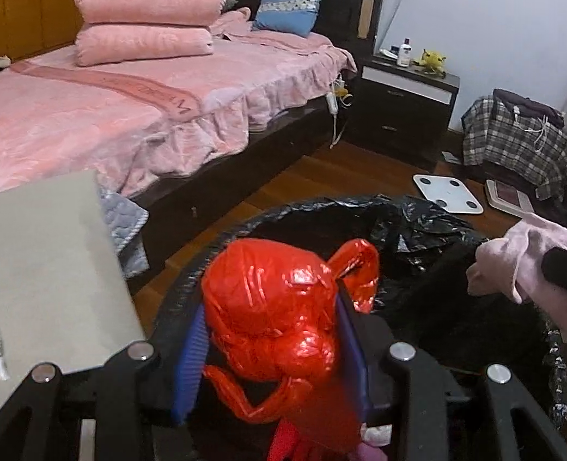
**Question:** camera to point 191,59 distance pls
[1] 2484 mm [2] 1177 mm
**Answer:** 2

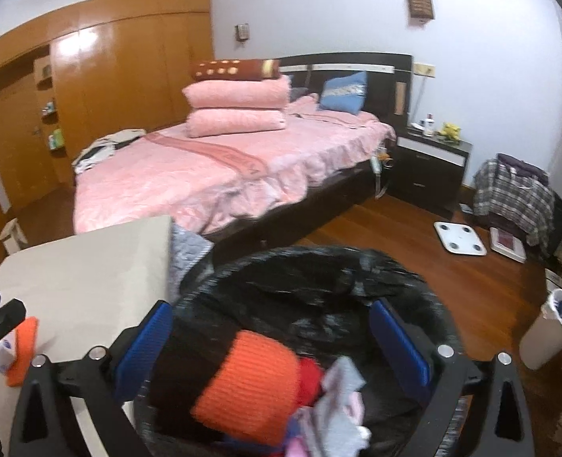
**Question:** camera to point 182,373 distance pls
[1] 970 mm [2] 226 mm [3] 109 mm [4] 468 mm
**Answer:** 2

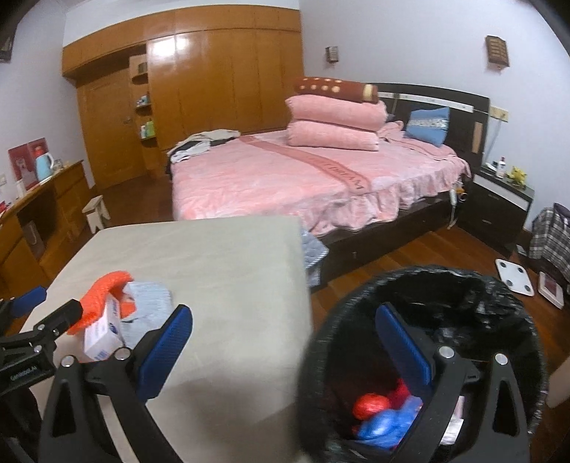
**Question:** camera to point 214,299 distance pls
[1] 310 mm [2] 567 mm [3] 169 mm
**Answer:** 1

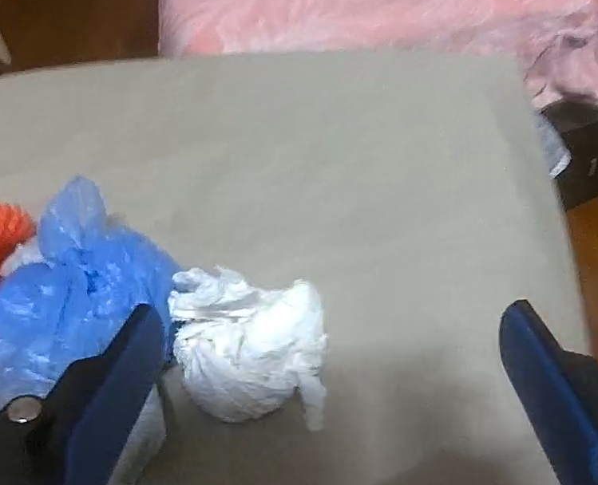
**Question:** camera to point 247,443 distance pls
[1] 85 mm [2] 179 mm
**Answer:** 2

